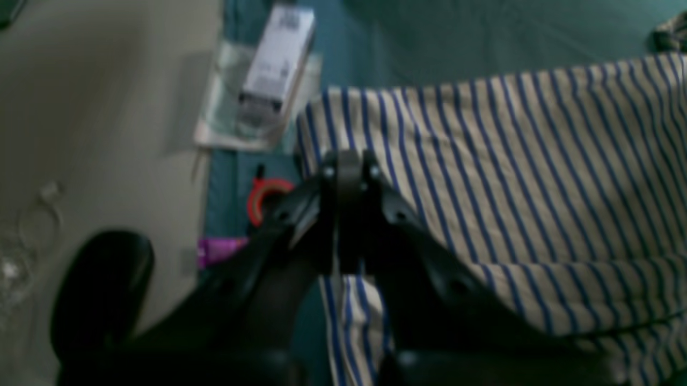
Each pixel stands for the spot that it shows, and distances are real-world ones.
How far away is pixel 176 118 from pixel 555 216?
0.39 metres

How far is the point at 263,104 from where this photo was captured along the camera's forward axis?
0.28 meters

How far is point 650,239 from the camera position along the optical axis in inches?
10.64

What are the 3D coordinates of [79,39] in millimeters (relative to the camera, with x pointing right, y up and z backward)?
(-301, 175, -319)

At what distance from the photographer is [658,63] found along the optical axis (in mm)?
324

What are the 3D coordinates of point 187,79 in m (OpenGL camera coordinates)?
(-0.172, 0.124, -0.308)

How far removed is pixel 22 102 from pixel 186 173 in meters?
0.20

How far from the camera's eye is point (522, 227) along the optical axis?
272mm

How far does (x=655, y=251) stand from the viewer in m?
0.27

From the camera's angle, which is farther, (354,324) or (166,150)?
(166,150)

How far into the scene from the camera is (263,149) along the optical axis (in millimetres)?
289

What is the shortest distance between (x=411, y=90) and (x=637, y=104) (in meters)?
0.25

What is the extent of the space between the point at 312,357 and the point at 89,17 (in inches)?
17.42

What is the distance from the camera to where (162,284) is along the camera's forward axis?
25.7 centimetres

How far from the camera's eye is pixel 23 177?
0.904 ft

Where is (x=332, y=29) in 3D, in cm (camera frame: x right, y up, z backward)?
(-1.9, 19.0, -33.0)

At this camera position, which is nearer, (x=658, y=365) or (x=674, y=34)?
(x=658, y=365)

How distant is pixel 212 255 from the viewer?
250 mm

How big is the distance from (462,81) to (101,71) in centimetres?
38.9

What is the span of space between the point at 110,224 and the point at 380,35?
1.109 ft
